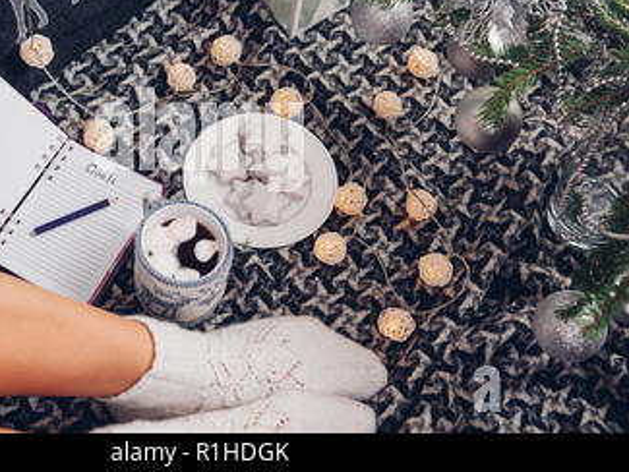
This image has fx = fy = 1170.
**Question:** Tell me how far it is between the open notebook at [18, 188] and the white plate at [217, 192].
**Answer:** ~0.22 meters.

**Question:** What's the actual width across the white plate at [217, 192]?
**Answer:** ~0.17 meters.

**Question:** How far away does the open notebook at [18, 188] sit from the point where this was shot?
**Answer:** ~1.27 meters.

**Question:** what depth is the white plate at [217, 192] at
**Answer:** ~1.29 meters.

